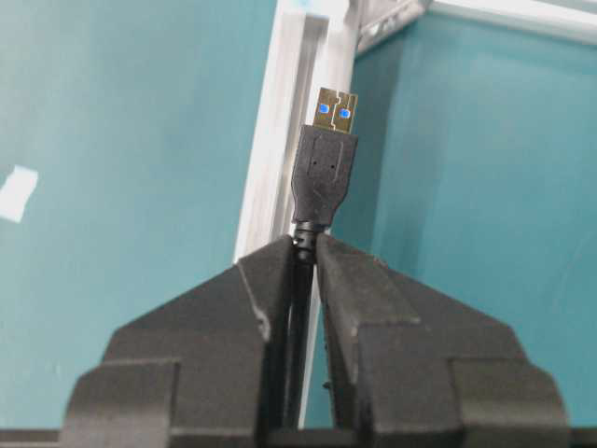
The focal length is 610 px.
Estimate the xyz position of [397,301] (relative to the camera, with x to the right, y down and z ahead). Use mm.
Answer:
(16, 11, 95)

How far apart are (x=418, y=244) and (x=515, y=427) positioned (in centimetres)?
15.2

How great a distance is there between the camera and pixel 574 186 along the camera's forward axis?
0.228m

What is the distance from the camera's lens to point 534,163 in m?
0.228

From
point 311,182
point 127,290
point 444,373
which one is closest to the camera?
point 444,373

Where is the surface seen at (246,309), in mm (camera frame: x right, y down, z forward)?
(-7, 12, 92)

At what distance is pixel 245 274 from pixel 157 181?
0.113 m

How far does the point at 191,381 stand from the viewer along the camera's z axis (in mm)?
72

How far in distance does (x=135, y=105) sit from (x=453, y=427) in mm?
183

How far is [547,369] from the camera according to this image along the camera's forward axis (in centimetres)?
21.2

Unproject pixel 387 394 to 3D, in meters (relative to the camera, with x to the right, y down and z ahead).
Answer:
(0.011, 0.019, 0.072)

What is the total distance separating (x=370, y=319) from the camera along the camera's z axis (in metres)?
0.088

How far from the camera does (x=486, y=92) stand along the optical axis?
23.3 centimetres

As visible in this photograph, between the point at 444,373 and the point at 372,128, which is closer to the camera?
the point at 444,373

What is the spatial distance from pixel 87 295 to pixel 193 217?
0.044 meters

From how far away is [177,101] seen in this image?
0.727 feet

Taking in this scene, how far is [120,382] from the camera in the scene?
72 mm

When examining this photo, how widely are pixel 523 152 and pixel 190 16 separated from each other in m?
0.136

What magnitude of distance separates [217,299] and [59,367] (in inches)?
4.90

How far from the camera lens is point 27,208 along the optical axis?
0.208 metres

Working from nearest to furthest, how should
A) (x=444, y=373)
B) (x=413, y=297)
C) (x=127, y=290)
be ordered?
1. (x=444, y=373)
2. (x=413, y=297)
3. (x=127, y=290)

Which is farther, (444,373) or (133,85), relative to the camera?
(133,85)
